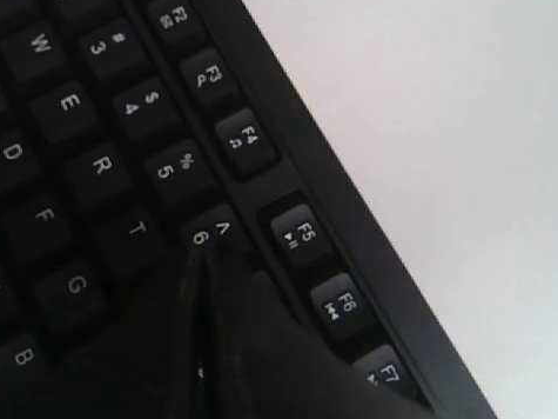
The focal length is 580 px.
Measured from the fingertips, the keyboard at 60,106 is 6.7 cm away.
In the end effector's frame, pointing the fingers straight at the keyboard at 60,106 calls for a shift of 3.6 cm to the left and 3.1 cm up.
